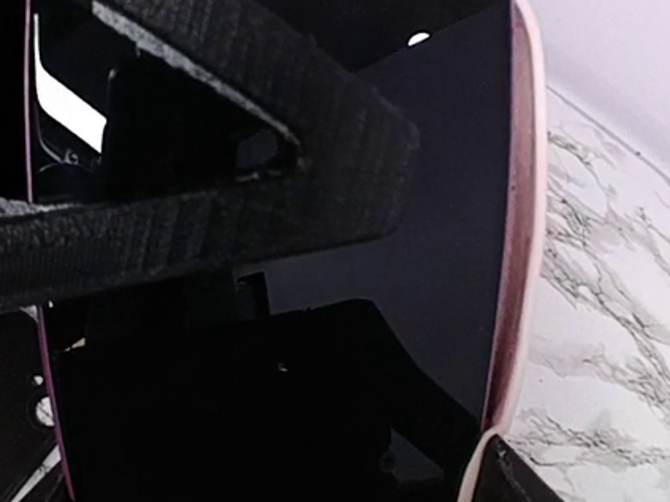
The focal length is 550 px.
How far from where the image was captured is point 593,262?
0.393m

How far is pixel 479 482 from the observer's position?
9.3 cm

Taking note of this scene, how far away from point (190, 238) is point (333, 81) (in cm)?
2.6

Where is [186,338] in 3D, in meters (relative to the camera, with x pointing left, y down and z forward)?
(0.021, 0.013, 0.075)

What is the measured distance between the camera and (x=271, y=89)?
0.204ft

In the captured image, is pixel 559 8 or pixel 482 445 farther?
pixel 559 8

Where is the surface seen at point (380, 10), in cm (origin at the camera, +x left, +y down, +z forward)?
(-0.7, -3.5, 7.6)

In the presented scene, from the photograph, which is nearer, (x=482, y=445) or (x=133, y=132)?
(x=133, y=132)

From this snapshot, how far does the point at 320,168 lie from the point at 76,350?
4.3cm

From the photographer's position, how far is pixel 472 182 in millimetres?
85

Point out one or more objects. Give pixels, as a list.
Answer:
- phone [417, 193]

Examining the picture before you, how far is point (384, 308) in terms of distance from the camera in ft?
0.272

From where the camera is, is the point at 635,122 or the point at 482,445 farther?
the point at 635,122

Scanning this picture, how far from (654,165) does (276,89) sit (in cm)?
54.4

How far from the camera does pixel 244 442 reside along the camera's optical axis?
7.9 cm

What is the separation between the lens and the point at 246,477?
0.261 feet

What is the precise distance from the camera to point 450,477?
91 mm

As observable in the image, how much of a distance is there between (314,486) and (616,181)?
466mm
